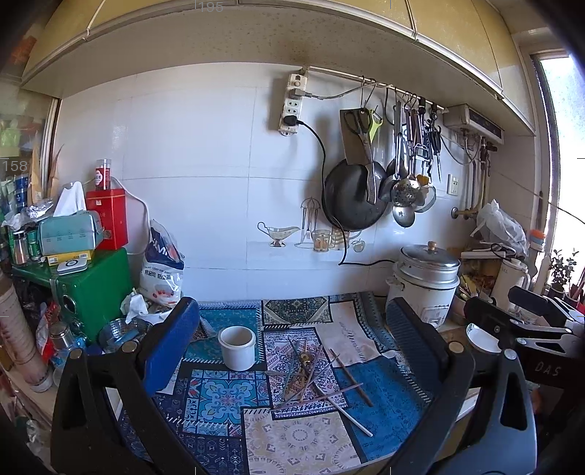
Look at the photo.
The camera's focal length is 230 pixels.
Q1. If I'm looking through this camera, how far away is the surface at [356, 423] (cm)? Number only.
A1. 34.1

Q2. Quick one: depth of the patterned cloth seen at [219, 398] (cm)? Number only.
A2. 39.5

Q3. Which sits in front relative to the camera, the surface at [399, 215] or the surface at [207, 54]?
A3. surface at [207, 54]

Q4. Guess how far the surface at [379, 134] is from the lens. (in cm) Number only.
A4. 67.8

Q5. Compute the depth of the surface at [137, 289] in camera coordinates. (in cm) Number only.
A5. 61.0

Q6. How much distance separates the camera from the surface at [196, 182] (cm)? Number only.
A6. 63.1

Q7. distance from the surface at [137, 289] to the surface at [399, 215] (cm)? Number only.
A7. 92.0

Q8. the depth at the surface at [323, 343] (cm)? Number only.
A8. 63.0

